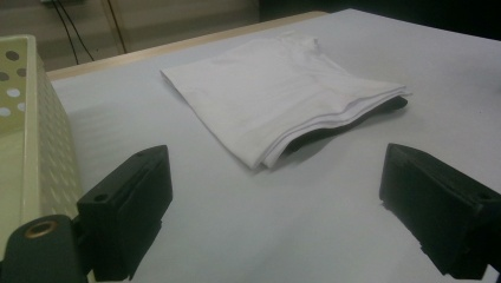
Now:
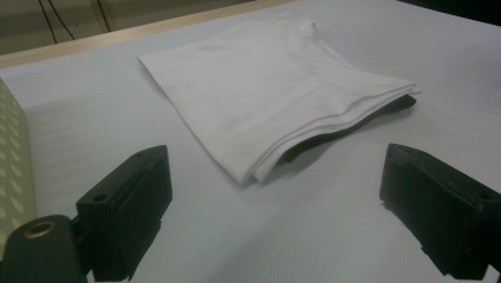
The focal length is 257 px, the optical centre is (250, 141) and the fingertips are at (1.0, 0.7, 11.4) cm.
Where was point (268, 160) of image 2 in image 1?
[276, 149]
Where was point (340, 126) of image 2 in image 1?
[339, 123]
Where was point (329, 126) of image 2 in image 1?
[329, 122]
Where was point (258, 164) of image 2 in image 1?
[267, 152]
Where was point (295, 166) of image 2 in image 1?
[300, 157]
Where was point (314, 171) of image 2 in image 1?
[317, 160]
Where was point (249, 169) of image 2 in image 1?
[260, 156]
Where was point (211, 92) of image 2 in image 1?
[225, 97]
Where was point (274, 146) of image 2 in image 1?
[281, 137]
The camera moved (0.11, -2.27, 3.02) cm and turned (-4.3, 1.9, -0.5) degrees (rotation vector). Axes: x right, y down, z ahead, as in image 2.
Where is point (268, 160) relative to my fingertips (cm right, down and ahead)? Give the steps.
Match in image 1: (276, 149)
Lens distortion: small
Corrected for the turn = (276, 149) rotated by (4.3, -1.9, 0.5) degrees = (267, 130)
Parallax in y = 130 - 160 = -30 px
Pixels from centre = 130 - 141 = -11 px
Depth = (focal length · move down - pixels from centre · move ahead) / parallax = (257 · (-2.27) - (-11) · 3.02) / (-30) = (-583.39 - (-33.22)) / (-30) = -550.17 / (-30) = 18.3 cm
Right of the camera = (x - centre x) · depth / focal length = (268 - 250) · 18.3 / 257 = 1.3 cm
Down from the camera = (y - centre y) · depth / focal length = (160 - 141) · 18.3 / 257 = 1.4 cm
Offset = (right, down, depth) - fingertips = (1.3, 1.4, 18.3) - (1.0, 0.7, 11.4) = (0.3, 0.7, 6.9) cm
Is that point where the fingertips would close? no
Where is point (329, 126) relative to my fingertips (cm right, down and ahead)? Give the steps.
Match in image 1: (329, 122)
Lens distortion: small
Corrected for the turn = (329, 122) rotated by (4.3, -1.9, 0.5) degrees = (321, 103)
Parallax in y = 103 - 126 = -23 px
Pixels from centre = 103 - 141 = -38 px
Depth = (focal length · move down - pixels from centre · move ahead) / parallax = (257 · (-2.27) - (-38) · 3.02) / (-23) = (-583.39 - (-114.76)) / (-23) = -468.63 / (-23) = 20.4 cm
Right of the camera = (x - centre x) · depth / focal length = (329 - 250) · 20.4 / 257 = 6.3 cm
Down from the camera = (y - centre y) · depth / focal length = (126 - 141) · 20.4 / 257 = -1.2 cm
Offset = (right, down, depth) - fingertips = (6.3, -1.2, 20.4) - (1.0, 0.7, 11.4) = (5.3, -1.9, 9.0) cm
Is that point where the fingertips would close? no
